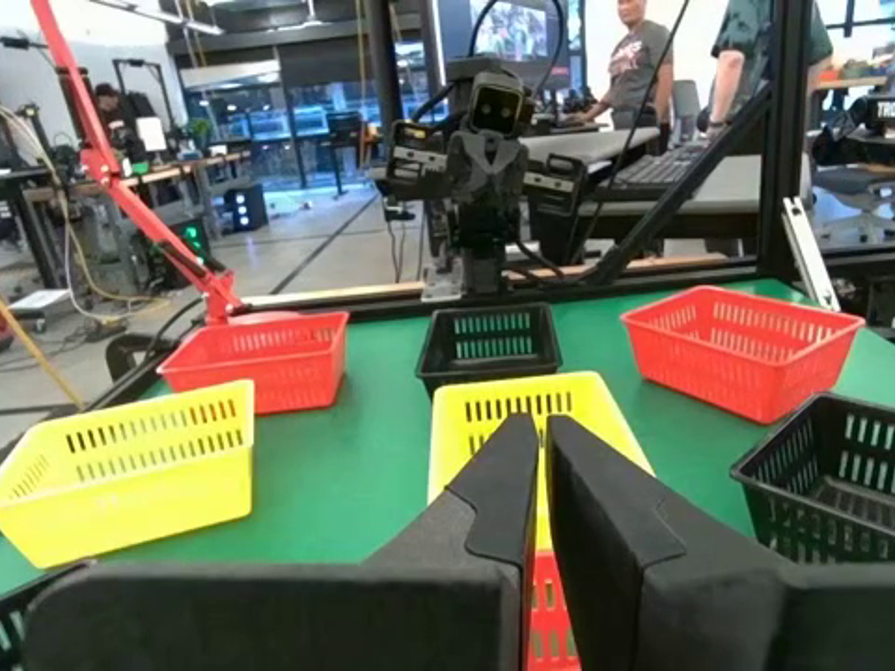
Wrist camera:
Without touching the camera, which way should the black basket seen at (877, 483) be moved sideways so that it's centred horizontally in the frame?
=> left
To bring the yellow basket seen at (118, 496) to the black basket seen at (877, 483), is the motion to the right or to the left in the image?
=> right
Should the gripper be moved down or up in the picture so that it moves away from the black basket seen at (877, 483)?
=> up
To move away from the yellow basket seen at (118, 496), should the gripper go up or down in the image?
=> up
